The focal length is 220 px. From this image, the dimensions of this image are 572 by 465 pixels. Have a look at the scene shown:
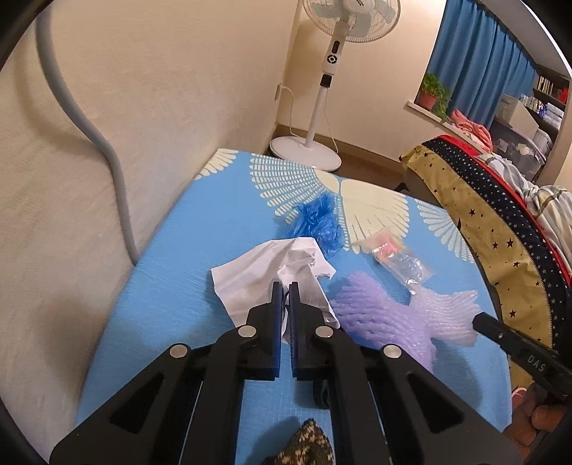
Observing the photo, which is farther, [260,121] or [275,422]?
[260,121]

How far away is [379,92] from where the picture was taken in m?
1.011

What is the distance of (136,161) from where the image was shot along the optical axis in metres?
0.134

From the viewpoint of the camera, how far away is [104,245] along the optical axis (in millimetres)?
118

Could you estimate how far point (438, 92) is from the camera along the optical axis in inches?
41.18

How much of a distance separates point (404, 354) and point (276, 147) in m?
1.115

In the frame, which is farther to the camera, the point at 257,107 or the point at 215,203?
the point at 257,107

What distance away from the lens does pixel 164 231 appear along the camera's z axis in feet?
0.626

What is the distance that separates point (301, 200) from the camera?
0.285 metres

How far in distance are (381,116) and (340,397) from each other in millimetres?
1432

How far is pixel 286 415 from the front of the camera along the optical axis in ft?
0.376

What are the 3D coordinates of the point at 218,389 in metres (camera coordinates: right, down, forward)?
(-0.019, 0.044, 0.049)

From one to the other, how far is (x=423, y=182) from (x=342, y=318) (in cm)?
86.8

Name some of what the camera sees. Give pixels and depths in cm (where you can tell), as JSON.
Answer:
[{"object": "standing fan", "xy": [322, 107]}, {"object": "crumpled white paper", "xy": [257, 275], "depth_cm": 14.8}, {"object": "star-patterned cover", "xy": [501, 222]}, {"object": "grey hose", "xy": [118, 179], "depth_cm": 11.6}, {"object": "blue crumpled plastic wad", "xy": [318, 222], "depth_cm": 22.1}, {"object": "blue patterned tablecloth", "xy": [200, 250], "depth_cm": 19.2}]

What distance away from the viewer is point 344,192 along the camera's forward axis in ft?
1.042

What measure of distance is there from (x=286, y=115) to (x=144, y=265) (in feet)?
4.172

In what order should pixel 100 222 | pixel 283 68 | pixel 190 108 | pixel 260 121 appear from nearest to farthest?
pixel 100 222, pixel 190 108, pixel 260 121, pixel 283 68

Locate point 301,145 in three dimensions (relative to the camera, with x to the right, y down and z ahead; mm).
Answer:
(80, -474, 1113)
